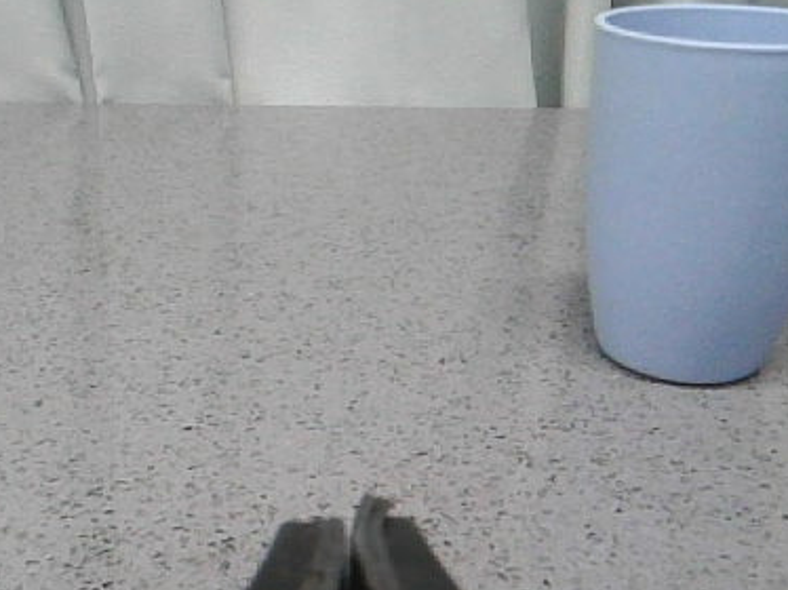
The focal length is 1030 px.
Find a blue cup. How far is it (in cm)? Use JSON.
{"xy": [723, 194], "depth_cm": 28.7}
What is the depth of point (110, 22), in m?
0.641
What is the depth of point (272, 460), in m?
0.284
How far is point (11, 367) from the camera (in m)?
0.333
